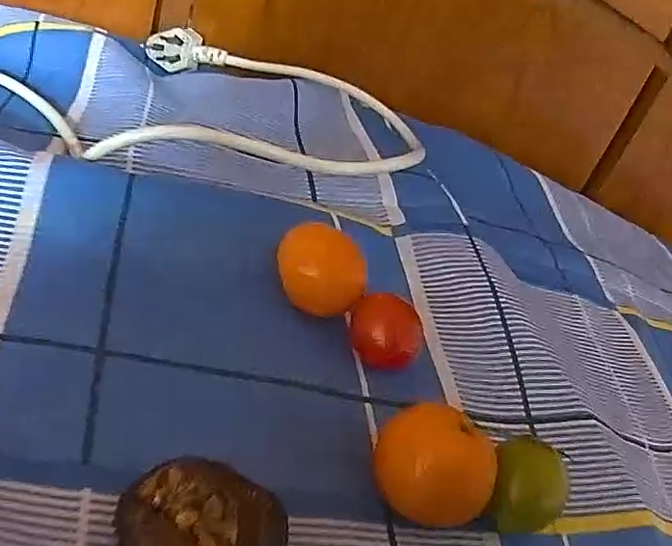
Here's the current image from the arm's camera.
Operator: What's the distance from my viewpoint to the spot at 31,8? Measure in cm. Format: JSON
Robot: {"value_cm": 33.3}
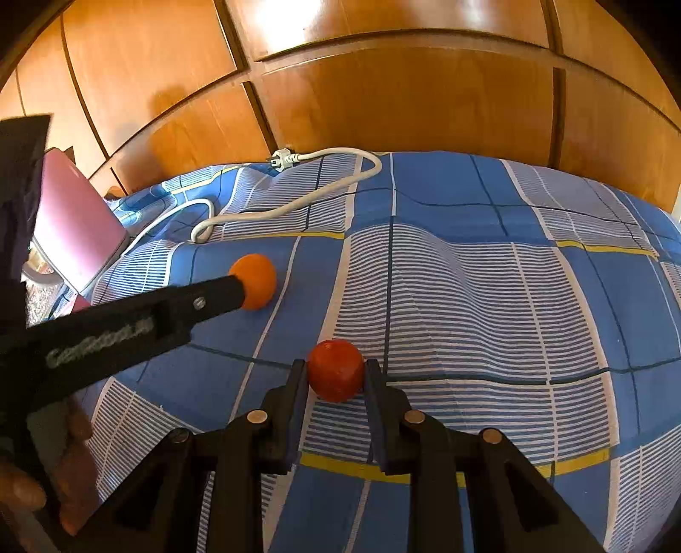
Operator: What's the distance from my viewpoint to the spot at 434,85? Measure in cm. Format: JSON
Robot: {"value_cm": 20.6}
